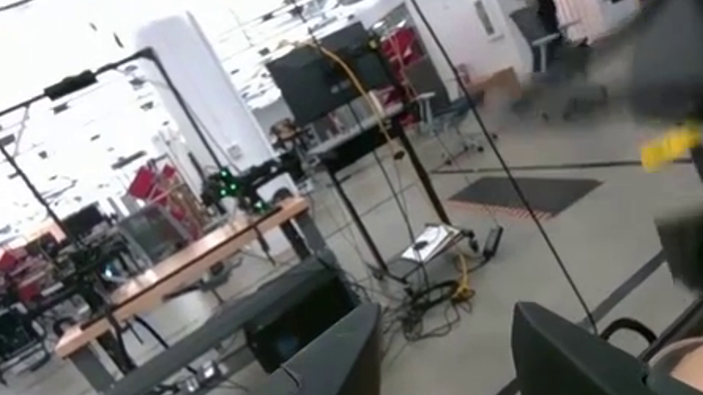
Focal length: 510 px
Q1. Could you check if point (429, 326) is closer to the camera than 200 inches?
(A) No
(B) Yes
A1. B

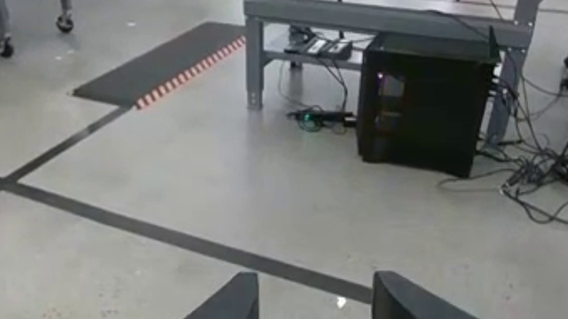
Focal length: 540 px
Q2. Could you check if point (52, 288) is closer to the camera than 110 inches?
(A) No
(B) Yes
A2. B

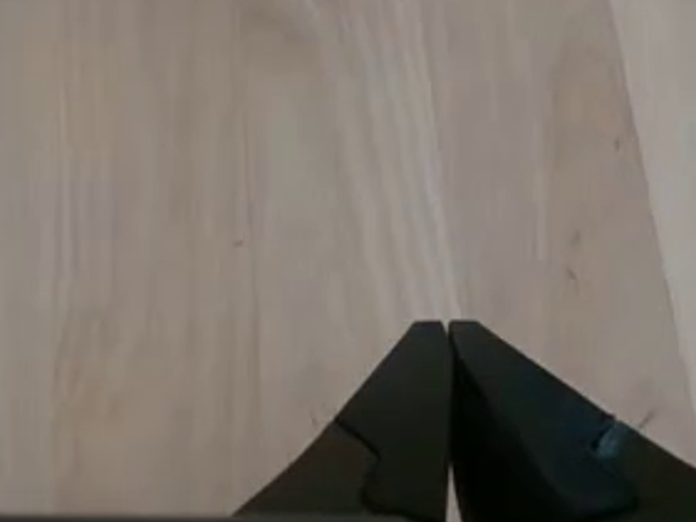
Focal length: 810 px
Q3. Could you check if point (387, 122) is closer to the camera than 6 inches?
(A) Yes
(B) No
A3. B

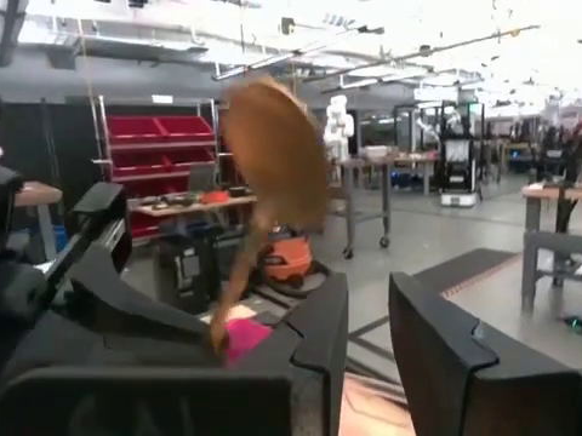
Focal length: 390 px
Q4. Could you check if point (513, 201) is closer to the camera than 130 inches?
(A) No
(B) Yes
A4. A

